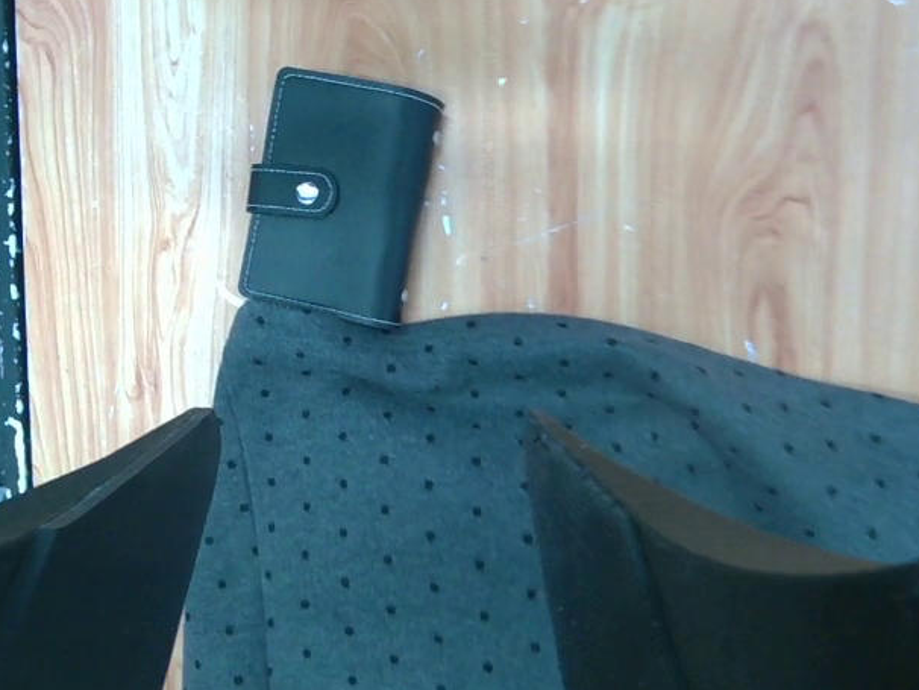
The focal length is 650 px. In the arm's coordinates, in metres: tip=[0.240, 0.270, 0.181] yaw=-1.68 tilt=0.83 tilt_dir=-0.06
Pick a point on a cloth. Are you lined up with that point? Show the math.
Cloth: pixel (366, 601)
Where the gripper would land, going straight down: (395, 368)
Gap right in the picture ≈ -0.012 m
Gap up in the picture ≈ -0.100 m
Picture right, in the arm's axes = (cos(yaw), sin(yaw)) = (cos(-1.68), sin(-1.68)) = (-0.109, -0.994)
Picture up, in the arm's axes = (-sin(yaw), cos(yaw)) = (0.994, -0.109)
Move = gap right × picture right + gap up × picture up = -0.012 × (-0.109, -0.994) + (-0.100) × (0.994, -0.109) = (-0.098, 0.023) m
Goal = tip + move = (0.240, 0.270) + (-0.098, 0.023) = (0.142, 0.293) m
Length of the move = √((-0.098)² + 0.023²) = 0.101 m
Lined up (within 0.02 m)? 0.101 ≥ 0.02, so no
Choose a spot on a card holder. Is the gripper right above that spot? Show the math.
Card holder: pixel (340, 175)
Where the gripper would land, going straight down: (395, 368)
Gap right in the picture ≈ -0.025 m
Gap up in the picture ≈ 0.086 m
Picture right, in the arm's axes = (cos(yaw), sin(yaw)) = (cos(-1.68), sin(-1.68)) = (-0.109, -0.994)
Picture up, in the arm's axes = (-sin(yaw), cos(yaw)) = (0.994, -0.109)
Move = gap right × picture right + gap up × picture up = -0.025 × (-0.109, -0.994) + 0.086 × (0.994, -0.109) = (0.088, 0.015) m
Goal = tip + move = (0.240, 0.270) + (0.088, 0.015) = (0.328, 0.285) m
Length of the move = √(0.088² + 0.015²) = 0.089 m
Lined up (within 0.02 m)? 0.089 ≥ 0.02, so no
